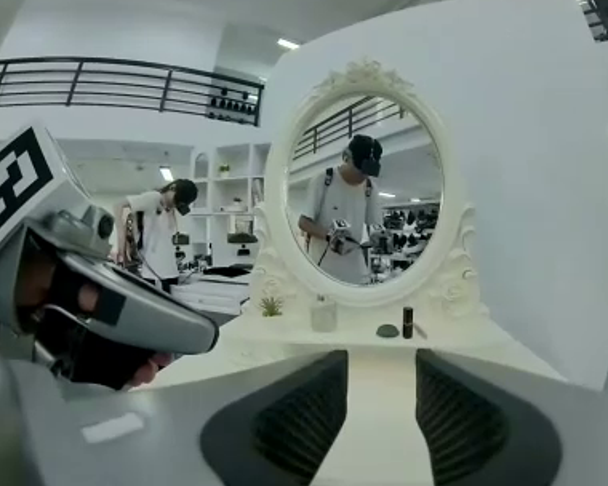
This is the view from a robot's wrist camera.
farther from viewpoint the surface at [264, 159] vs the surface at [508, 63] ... The surface at [264, 159]
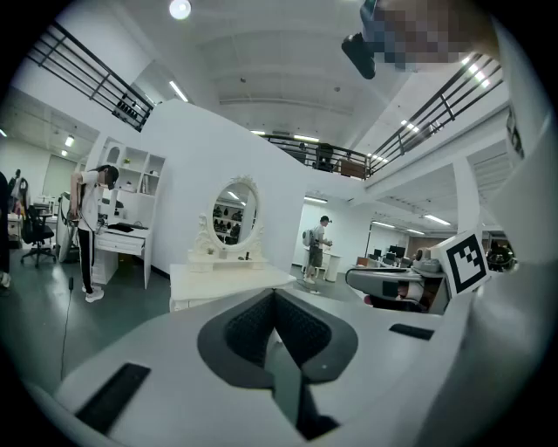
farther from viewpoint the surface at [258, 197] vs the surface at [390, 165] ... The surface at [390, 165]
